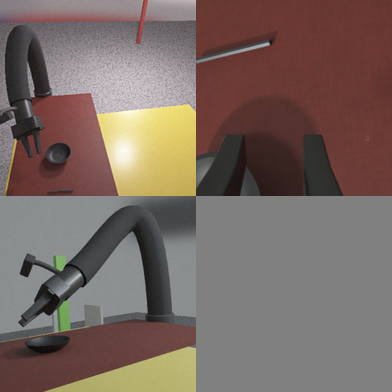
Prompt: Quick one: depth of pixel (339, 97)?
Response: about 0.194 m

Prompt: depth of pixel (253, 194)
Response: about 0.188 m

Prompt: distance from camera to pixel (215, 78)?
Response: about 0.255 m

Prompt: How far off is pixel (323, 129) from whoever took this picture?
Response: about 0.192 m

